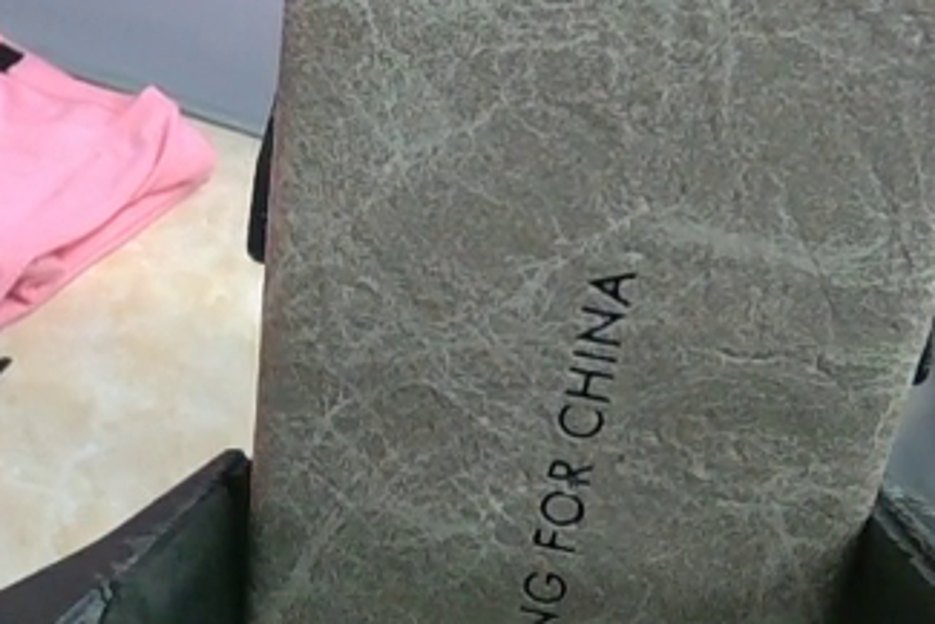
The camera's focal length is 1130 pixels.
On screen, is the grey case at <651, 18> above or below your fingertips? above
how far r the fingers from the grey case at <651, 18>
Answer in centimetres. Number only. 7.1
